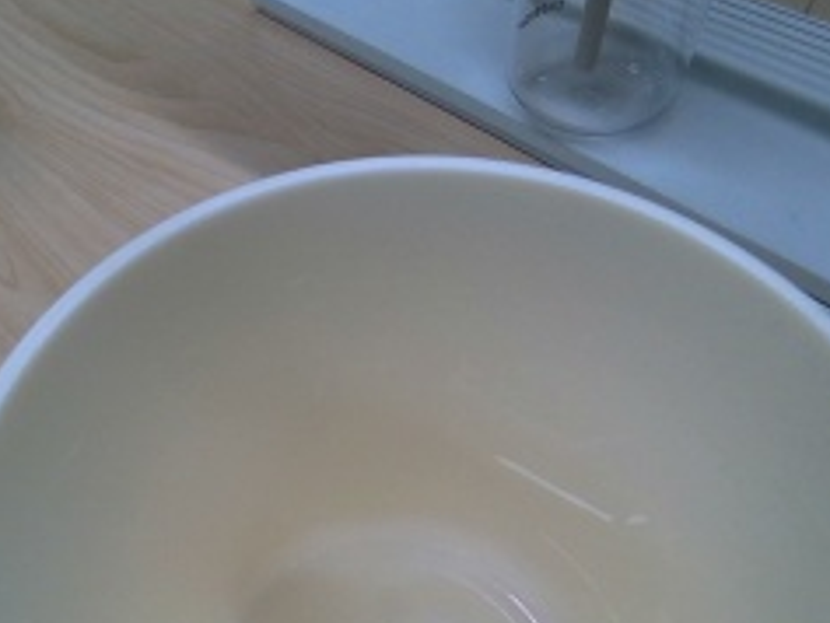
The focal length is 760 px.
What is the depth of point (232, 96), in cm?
37.3
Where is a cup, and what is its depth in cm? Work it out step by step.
Location: (604, 26)
Edge pixels: (513, 54), (691, 54)
Apparent size = 691 - 513 = 178 px
Actual size ≈ 6.8 cm
Depth = focal length · actual size / apparent size = 760 · 6.8 / 178 = 29.0 cm
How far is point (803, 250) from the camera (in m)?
0.27
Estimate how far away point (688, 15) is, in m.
0.28
